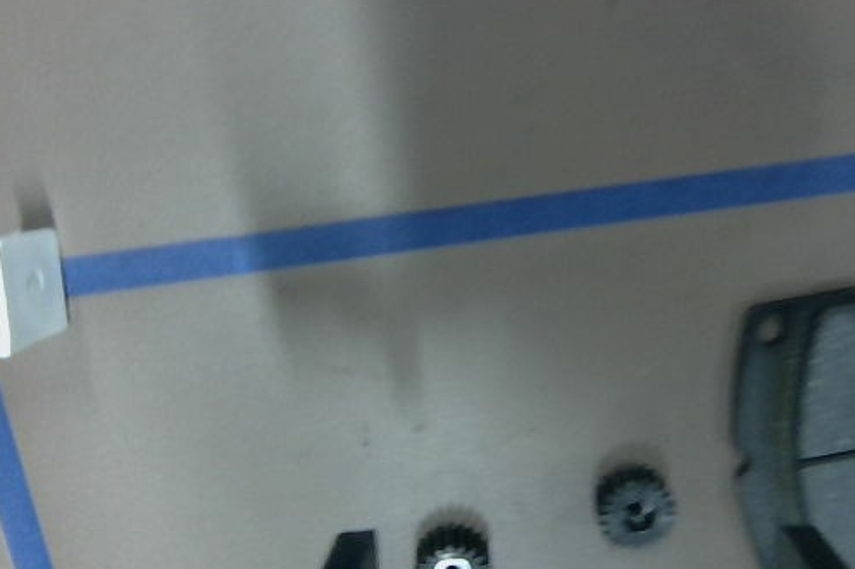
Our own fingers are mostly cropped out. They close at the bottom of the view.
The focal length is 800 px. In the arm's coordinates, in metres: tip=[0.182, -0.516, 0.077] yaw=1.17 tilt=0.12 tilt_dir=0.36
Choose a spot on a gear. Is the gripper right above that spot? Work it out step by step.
Gear: at (635, 506)
Spot straight below the gripper: (537, 432)
Gap right in the picture ≈ 0.028 m
Gap up in the picture ≈ -0.022 m
Picture right, in the arm's axes = (cos(yaw), sin(yaw)) = (cos(1.17), sin(1.17)) = (0.390, 0.921)
Picture up, in the arm's axes = (-sin(yaw), cos(yaw)) = (-0.921, 0.390)
Move = gap right * picture right + gap up * picture up = 0.028 * (0.390, 0.921) + (-0.022) * (-0.921, 0.390) = (0.031, 0.017) m
Goal = tip + move = (0.182, -0.516) + (0.031, 0.017) = (0.213, -0.499) m
Distance to move = sqrt(0.031^2 + 0.017^2) = 0.035 m
Lined up (within 0.02 m)? 0.035 >= 0.02, so no
